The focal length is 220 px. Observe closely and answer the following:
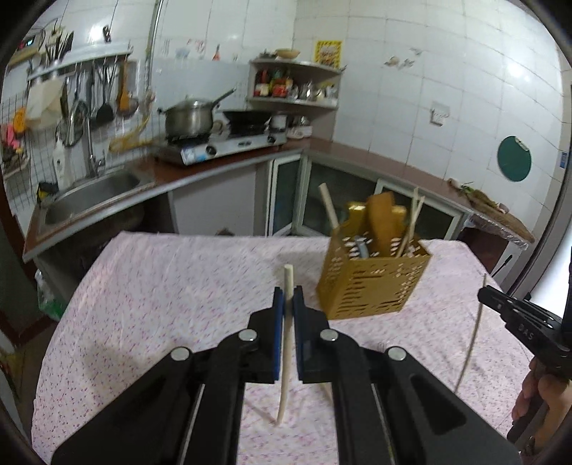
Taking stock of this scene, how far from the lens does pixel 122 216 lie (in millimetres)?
663

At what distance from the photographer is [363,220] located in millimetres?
321

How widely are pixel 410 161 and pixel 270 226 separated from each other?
1185mm

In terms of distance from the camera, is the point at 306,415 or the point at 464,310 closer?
the point at 306,415

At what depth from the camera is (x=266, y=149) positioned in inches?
46.34

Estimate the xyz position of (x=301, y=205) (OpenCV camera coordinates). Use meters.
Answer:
(0.105, -0.204, 1.545)

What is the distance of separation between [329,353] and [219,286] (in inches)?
12.84

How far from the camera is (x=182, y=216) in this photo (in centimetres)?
88.1

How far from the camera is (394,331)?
311 mm

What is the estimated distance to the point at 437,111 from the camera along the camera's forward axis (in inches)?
44.51

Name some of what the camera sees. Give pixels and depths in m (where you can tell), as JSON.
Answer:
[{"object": "pot", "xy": [189, 117], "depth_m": 0.821}, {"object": "sink", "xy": [89, 200]}, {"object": "yellow perforated utensil holder", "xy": [371, 285], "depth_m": 0.294}, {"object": "pale wooden chopstick", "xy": [285, 357]}]

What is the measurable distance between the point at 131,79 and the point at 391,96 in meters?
1.713

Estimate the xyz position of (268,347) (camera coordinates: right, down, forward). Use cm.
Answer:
(-0.6, 3.9, 6.9)

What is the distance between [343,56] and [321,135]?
0.764 metres

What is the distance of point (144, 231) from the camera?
0.848m

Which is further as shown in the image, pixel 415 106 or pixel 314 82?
pixel 314 82

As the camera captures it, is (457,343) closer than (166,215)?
Yes

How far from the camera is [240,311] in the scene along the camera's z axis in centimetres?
32.4
